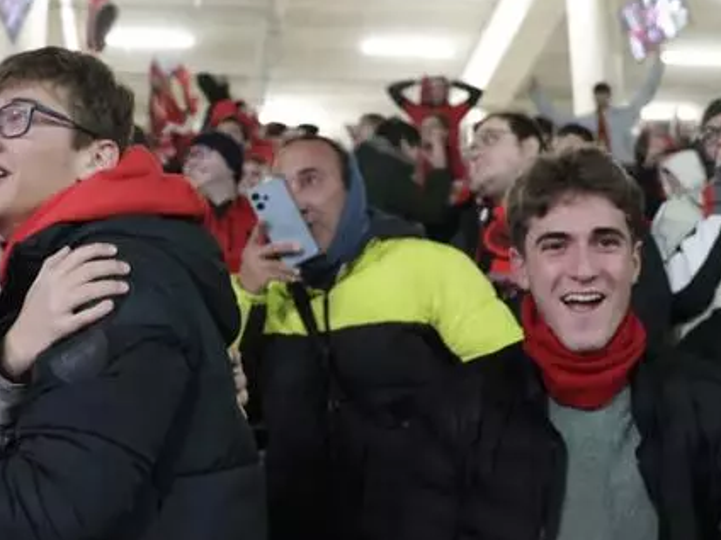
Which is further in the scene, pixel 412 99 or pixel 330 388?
pixel 412 99

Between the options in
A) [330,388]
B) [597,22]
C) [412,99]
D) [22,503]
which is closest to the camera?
[22,503]

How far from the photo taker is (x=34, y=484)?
1.62m

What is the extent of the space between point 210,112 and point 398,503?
429 cm

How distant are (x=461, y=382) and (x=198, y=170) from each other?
94.8 inches

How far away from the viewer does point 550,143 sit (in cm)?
577

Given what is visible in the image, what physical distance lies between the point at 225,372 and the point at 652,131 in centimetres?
661

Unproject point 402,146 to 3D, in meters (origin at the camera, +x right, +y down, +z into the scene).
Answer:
(0.19, -0.60, 6.55)

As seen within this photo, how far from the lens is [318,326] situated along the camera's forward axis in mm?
3564

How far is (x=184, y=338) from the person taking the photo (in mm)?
1774

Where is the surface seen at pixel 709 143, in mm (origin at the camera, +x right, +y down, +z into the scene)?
(1384, -507, 5553)

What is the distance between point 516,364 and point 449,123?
4554mm

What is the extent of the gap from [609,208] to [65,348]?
1220 millimetres

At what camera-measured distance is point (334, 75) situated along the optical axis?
1886 cm

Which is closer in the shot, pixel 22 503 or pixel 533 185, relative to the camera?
pixel 22 503

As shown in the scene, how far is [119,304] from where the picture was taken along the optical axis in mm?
1736

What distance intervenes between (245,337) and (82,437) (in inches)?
74.8

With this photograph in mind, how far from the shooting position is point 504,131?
5.60m

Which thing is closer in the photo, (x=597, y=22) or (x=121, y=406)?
(x=121, y=406)

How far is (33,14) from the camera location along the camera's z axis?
1091 cm

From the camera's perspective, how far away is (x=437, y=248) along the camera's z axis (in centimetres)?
370

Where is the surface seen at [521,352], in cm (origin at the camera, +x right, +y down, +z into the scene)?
(30, 16, 255)

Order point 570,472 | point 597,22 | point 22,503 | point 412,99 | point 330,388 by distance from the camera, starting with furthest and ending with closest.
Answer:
point 597,22 → point 412,99 → point 330,388 → point 570,472 → point 22,503
